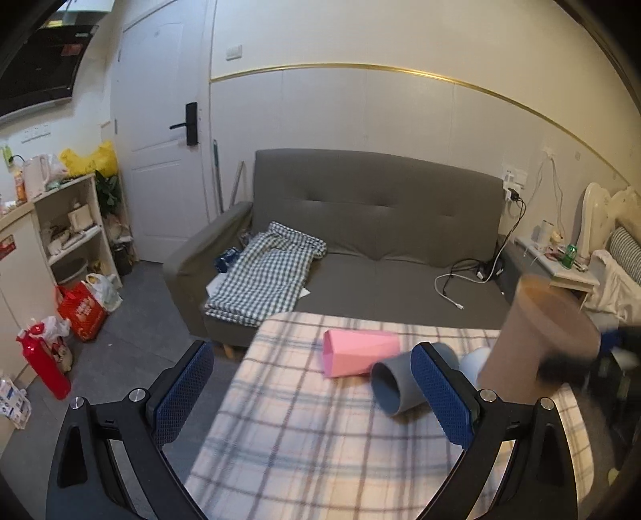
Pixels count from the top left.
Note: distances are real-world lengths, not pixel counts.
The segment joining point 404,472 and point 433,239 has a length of 96 cm.
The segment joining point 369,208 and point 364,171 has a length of 16 cm.
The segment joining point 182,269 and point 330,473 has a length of 72 cm.
